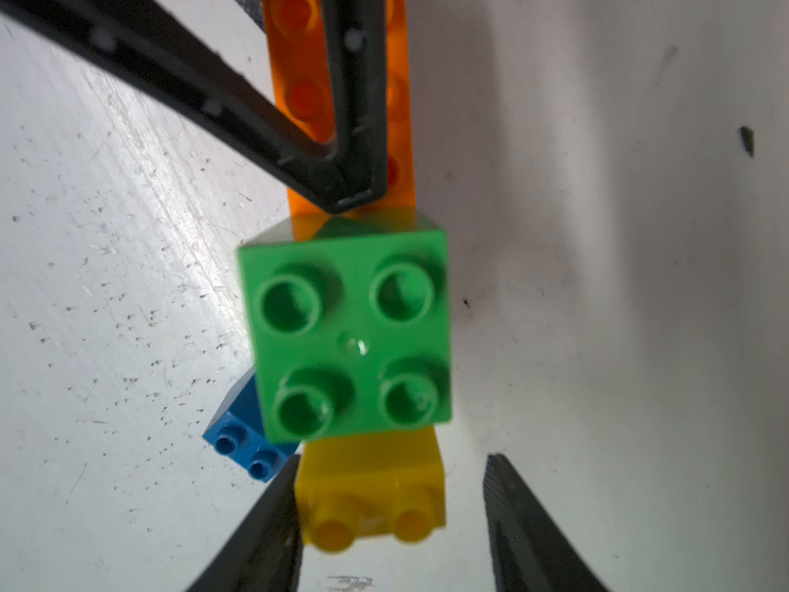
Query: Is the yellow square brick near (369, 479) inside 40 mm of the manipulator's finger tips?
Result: Yes.
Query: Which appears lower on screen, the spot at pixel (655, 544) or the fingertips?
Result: The spot at pixel (655, 544).
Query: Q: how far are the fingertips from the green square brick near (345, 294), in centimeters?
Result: About 5.6 cm.
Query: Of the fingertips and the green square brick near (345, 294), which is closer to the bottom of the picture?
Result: The fingertips.
